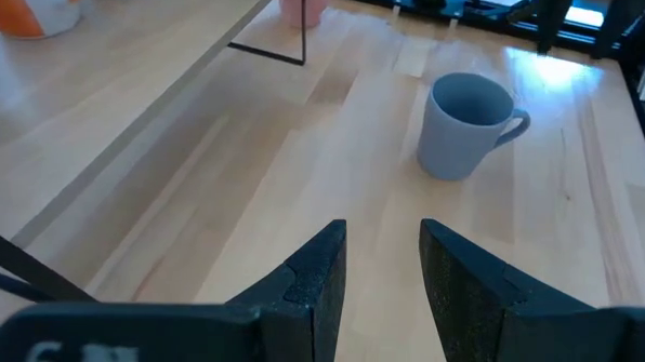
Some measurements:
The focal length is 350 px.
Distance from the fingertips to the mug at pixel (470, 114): 0.332 m.
